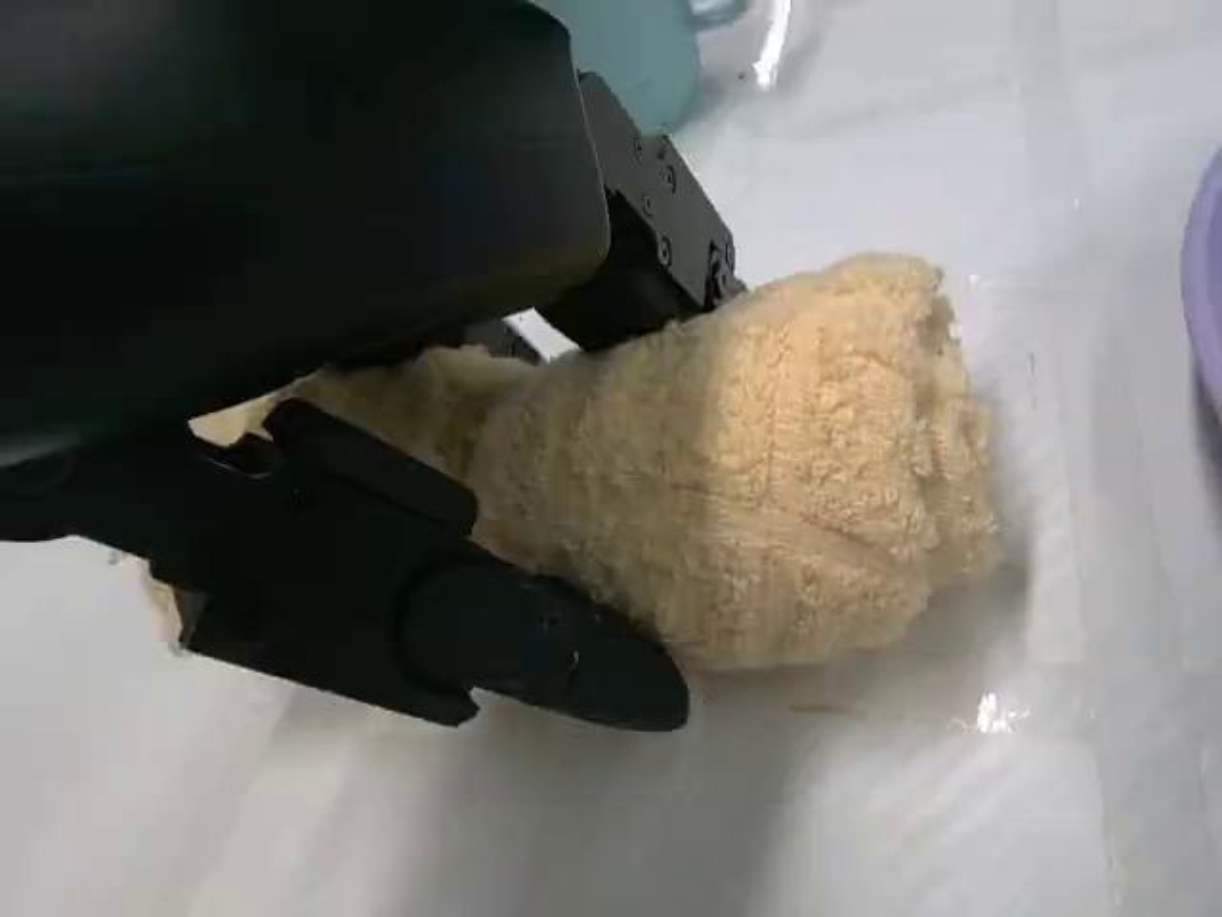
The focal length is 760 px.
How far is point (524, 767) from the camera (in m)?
0.15
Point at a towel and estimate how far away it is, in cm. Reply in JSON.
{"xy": [802, 476], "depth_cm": 10.6}
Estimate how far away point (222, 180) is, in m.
0.06
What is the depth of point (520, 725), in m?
0.15
